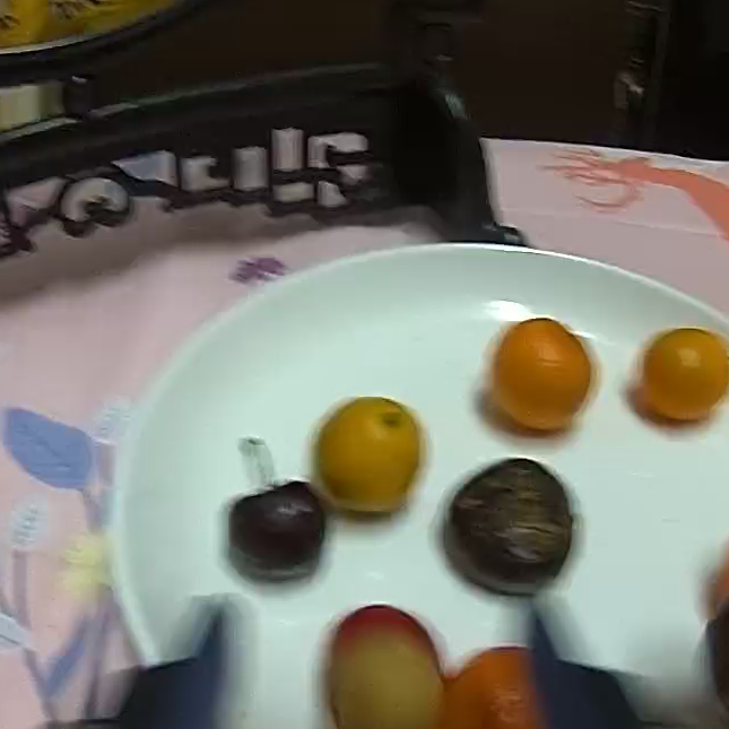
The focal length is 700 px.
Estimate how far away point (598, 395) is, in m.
0.27
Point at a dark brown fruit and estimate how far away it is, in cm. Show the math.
Position in the image: (508, 534)
Opposite edges: (496, 590), (526, 459)
Size in pixels = √((526 − 496)² + (590 − 459)²) = 134 px
Physical size ≈ 4.0 cm
Depth = focal length × physical size / size in pixels = 700 × 4.0 / 134 = 20.9 cm
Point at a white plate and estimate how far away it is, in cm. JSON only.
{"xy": [401, 324], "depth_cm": 28.4}
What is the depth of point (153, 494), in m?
0.20
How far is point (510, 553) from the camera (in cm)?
19.2
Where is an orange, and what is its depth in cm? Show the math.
Position in the image: (539, 361)
Opposite edges: (515, 424), (564, 326)
Size in pixels = √((564 − 515)² + (424 − 326)²) = 110 px
Physical size ≈ 3.9 cm
Depth = focal length × physical size / size in pixels = 700 × 3.9 / 110 = 24.8 cm
